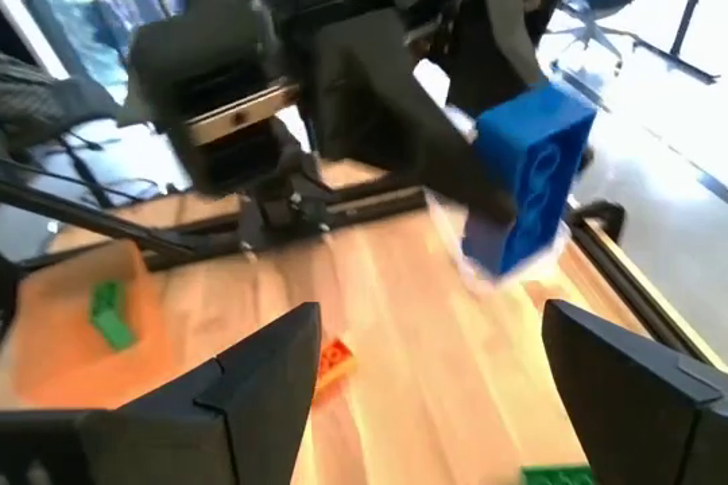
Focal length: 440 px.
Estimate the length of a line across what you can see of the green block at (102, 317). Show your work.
Actual size ≈ 3.5 cm
Edge pixels: (91, 320), (122, 314)
Apparent size = √((122 − 91)² + (320 − 314)²) = 32 px
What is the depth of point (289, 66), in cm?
15.1
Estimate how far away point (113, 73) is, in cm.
283.2
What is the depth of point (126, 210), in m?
0.70
